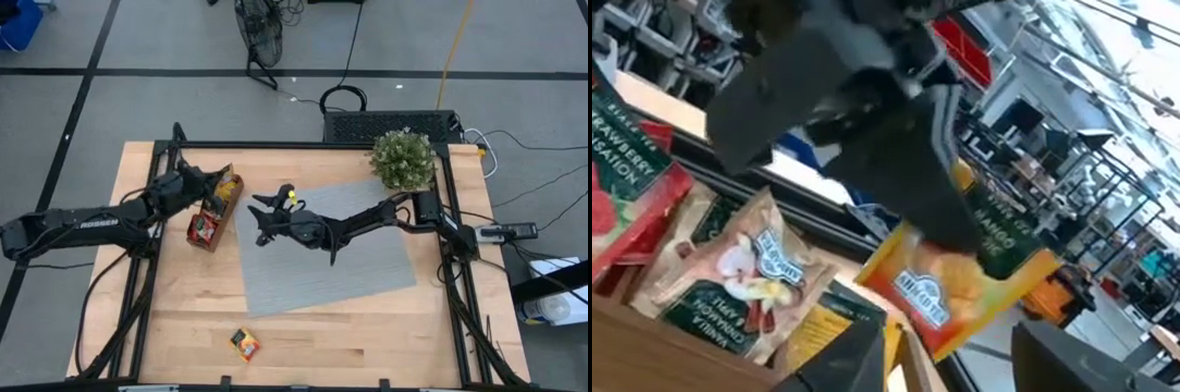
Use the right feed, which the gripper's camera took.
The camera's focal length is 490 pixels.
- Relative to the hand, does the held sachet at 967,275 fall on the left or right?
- right
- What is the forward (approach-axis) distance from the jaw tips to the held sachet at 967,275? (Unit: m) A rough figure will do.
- roughly 0.10 metres
